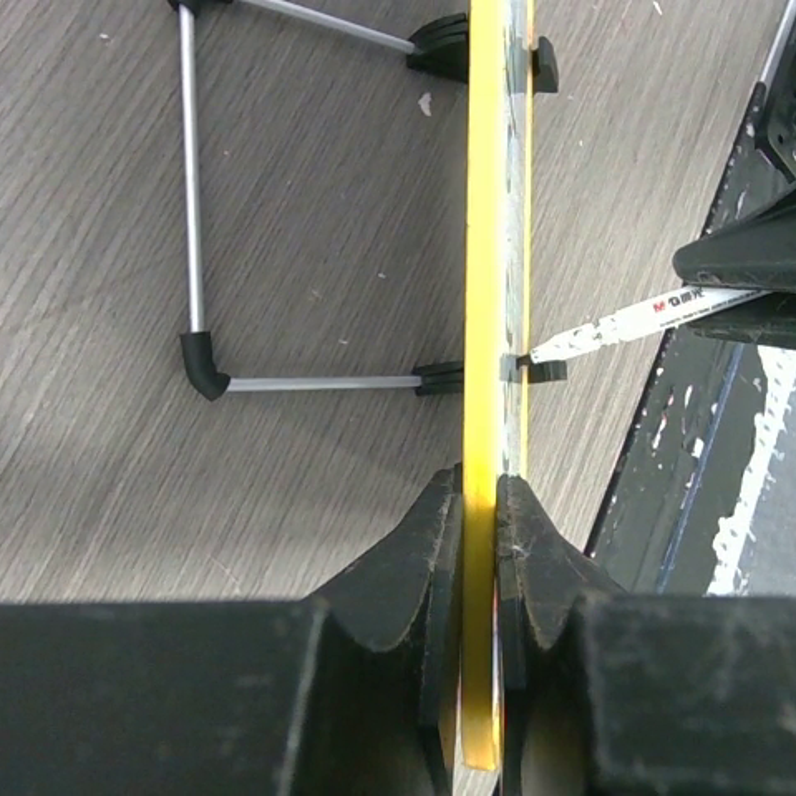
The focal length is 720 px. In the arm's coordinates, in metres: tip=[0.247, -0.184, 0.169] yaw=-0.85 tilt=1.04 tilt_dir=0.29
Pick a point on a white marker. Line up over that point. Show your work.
White marker: pixel (675, 307)
Going straight down, the gripper lands at: (246, 457)
Gap right in the picture ~ 0.085 m
Gap up in the picture ~ 0.049 m
Picture right, in the arm's axes = (cos(yaw), sin(yaw)) = (cos(-0.85), sin(-0.85)) = (0.660, -0.751)
Picture up, in the arm's axes = (-sin(yaw), cos(yaw)) = (0.751, 0.660)
Move = gap right * picture right + gap up * picture up = 0.085 * (0.660, -0.751) + 0.049 * (0.751, 0.660) = (0.093, -0.031) m
Goal = tip + move = (0.247, -0.184) + (0.093, -0.031) = (0.340, -0.215) m
Length of the move = sqrt(0.093**2 + (-0.031)**2) = 0.098 m
Lined up before the move (within 0.02 m)? 0.098 >= 0.02, so no
